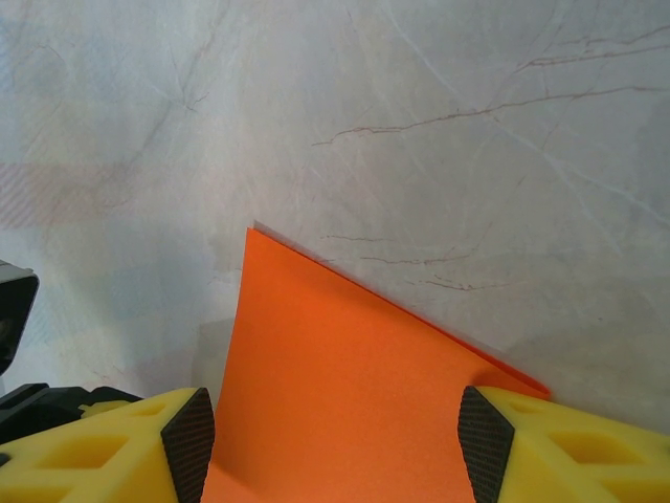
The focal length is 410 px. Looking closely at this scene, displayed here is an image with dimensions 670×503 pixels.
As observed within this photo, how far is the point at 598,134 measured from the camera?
2.72 inches

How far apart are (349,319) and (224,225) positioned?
0.060 m

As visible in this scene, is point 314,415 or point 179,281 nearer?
point 314,415

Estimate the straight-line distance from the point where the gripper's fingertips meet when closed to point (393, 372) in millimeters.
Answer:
19

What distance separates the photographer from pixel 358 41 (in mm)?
97

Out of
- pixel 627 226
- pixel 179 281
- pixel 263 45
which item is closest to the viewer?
pixel 627 226

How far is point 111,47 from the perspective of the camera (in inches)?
7.06

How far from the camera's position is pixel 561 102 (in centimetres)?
7.2

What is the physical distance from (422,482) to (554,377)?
1.82 inches

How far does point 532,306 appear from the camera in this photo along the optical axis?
0.081 m

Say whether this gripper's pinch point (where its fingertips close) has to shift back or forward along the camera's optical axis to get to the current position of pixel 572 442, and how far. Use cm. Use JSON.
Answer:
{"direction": "back", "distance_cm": 2.3}

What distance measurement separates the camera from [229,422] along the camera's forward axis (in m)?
0.163

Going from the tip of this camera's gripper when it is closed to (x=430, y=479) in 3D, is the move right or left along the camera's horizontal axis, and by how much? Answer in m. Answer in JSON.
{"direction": "right", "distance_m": 0.024}

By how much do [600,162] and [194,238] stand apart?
135 mm

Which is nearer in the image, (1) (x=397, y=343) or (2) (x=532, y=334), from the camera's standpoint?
(2) (x=532, y=334)

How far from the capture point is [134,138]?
0.179 metres

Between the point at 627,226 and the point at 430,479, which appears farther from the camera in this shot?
the point at 430,479

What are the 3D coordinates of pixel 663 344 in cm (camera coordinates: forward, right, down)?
(6.8, 5.6, 1.5)

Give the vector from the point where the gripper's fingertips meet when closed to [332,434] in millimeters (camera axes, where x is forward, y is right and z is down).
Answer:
(30, -1, 19)

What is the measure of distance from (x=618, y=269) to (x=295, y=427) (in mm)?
104

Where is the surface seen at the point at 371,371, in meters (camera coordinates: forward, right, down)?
(0.110, 0.011, 0.032)

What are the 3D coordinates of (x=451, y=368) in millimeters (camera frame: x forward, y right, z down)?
(94, 28, 26)

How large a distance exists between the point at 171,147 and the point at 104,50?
69 millimetres

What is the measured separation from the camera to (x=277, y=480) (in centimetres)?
14.6

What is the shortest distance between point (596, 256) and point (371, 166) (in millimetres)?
51

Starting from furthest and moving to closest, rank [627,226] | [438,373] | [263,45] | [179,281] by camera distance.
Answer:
[179,281], [263,45], [438,373], [627,226]

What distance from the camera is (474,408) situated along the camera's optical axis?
0.085 metres
